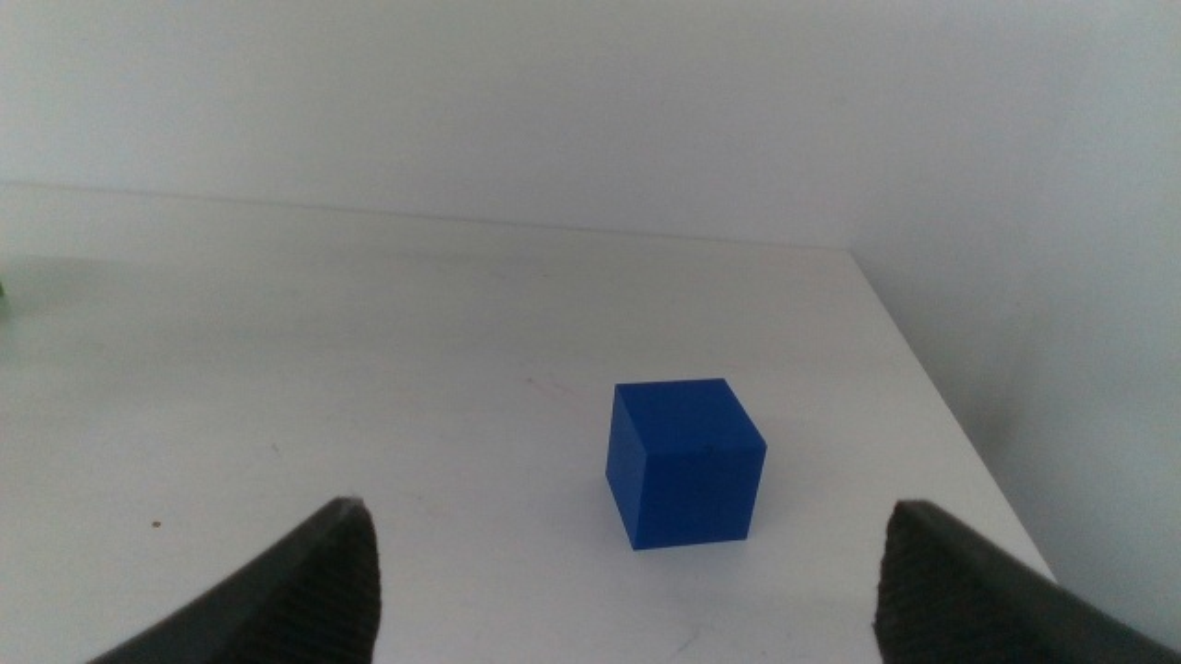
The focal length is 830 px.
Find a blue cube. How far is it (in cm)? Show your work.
Location: (683, 460)
Edges: (682, 380), (691, 544)
Span in the image = √((691 − 682)² + (544 − 380)²) = 164 px
Physical span ≈ 6.9 cm
Depth = focal length × physical span / span in the image = 830 × 6.9 / 164 = 34.9 cm
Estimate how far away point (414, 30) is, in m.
0.581
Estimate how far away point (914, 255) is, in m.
0.662
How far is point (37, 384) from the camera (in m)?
0.405
